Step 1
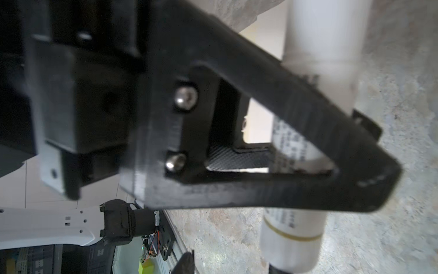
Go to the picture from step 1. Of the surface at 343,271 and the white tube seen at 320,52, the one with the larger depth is the surface at 343,271.
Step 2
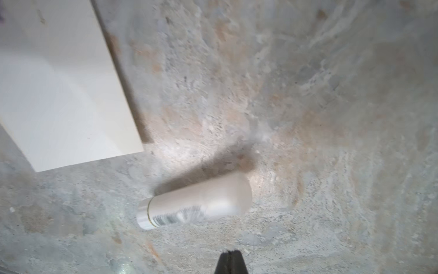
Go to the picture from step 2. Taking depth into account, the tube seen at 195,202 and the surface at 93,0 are 14.1 cm apart.
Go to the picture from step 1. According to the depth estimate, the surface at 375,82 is 17.4 cm from the camera.
